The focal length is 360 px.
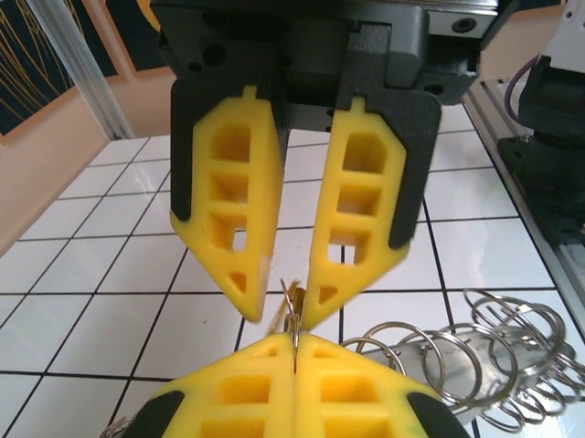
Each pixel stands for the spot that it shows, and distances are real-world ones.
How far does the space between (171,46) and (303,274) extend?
12.56 inches

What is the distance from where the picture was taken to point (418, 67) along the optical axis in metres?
0.09

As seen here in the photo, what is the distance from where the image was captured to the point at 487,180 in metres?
0.46

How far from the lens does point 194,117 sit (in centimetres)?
9.5

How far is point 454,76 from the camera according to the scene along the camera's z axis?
0.11 meters

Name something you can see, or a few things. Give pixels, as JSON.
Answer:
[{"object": "small brass key", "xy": [294, 299]}]

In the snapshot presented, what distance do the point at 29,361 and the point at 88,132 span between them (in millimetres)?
531

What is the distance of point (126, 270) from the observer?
456mm

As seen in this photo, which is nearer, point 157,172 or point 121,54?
point 157,172

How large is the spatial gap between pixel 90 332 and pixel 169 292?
9.2 centimetres

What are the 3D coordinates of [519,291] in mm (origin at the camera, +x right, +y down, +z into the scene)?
(215, 66, 337)

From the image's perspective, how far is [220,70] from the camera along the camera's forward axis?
93 millimetres

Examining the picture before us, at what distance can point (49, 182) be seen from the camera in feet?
2.15

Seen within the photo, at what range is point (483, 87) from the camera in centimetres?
64.6

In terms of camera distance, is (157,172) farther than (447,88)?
Yes

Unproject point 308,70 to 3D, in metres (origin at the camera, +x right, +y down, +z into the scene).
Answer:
(0.005, -0.046, 0.110)

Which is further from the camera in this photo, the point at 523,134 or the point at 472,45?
the point at 523,134

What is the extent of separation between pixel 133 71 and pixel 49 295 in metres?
0.50
